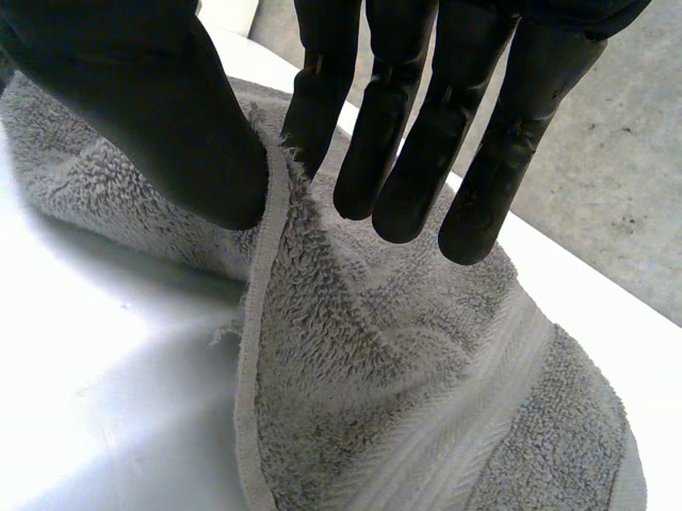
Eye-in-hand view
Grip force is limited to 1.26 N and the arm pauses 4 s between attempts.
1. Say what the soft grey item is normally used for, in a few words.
Drying hands, skin or dishes
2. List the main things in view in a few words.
Grey towel, black robotic hand, white surface, speckled grey ground
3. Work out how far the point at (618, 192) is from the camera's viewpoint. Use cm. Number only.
55.0
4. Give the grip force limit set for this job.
1.26 N
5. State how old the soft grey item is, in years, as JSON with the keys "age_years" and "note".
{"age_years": null, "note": "The age can't be told from the photo."}
